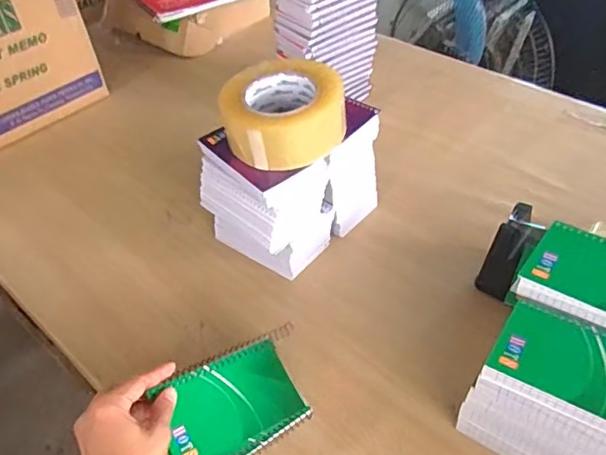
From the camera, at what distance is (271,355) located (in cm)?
51.9

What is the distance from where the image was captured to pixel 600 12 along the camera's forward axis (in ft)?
7.42

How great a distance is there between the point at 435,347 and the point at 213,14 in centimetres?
88.1

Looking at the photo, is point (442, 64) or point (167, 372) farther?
point (442, 64)

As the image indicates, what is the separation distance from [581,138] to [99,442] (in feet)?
2.60

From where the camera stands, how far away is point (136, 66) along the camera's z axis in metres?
1.12

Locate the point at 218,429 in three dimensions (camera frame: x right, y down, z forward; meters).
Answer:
(-0.078, 0.187, 0.469)

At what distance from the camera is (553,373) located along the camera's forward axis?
38.7cm

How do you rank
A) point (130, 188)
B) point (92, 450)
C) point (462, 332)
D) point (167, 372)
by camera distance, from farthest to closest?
point (130, 188) > point (462, 332) > point (167, 372) > point (92, 450)

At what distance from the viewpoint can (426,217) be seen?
0.72 m

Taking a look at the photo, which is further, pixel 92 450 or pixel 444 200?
pixel 444 200

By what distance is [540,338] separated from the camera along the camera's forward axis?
41.1 cm

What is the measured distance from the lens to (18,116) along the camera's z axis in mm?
932

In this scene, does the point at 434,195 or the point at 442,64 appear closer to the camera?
the point at 434,195

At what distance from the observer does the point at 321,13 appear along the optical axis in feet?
2.63

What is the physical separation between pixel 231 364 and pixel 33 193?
0.52 metres

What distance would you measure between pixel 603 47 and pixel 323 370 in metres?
2.27

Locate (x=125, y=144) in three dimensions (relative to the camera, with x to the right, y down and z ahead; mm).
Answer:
(-296, -134, 899)

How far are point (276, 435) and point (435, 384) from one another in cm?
17.1

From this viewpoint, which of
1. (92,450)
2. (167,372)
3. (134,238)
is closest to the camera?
(92,450)

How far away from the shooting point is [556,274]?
44.2cm

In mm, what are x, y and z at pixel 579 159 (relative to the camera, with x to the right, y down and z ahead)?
(407, -96, 804)

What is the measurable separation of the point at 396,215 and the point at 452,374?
0.844 ft
